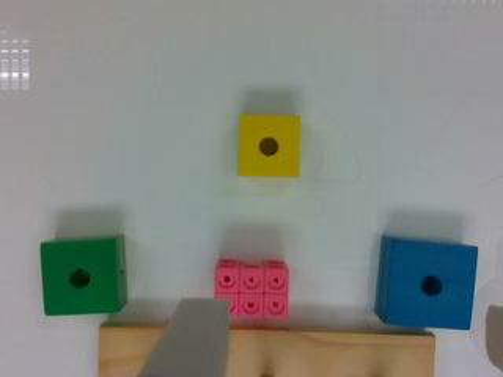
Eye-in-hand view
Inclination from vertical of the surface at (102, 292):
90°
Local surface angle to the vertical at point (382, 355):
89°
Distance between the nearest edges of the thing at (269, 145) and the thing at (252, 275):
0.072 meters
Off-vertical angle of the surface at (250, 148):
87°
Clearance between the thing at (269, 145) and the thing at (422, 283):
0.092 meters
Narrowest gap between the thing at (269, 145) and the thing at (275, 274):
0.071 meters
